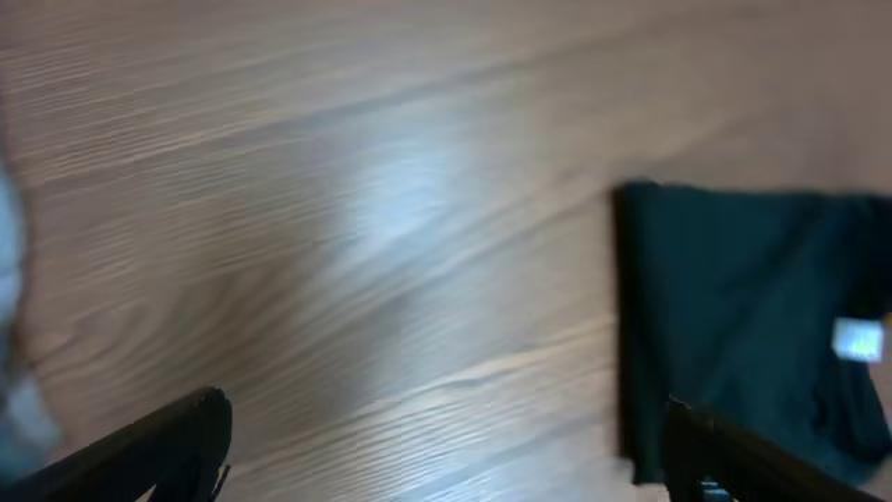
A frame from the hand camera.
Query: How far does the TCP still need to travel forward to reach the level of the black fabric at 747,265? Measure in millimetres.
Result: Roughly 273 millimetres
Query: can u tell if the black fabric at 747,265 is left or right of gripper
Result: Right
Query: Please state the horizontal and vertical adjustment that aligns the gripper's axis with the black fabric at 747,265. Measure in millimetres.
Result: 259 millimetres right, 109 millimetres down
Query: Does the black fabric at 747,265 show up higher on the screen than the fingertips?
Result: Yes
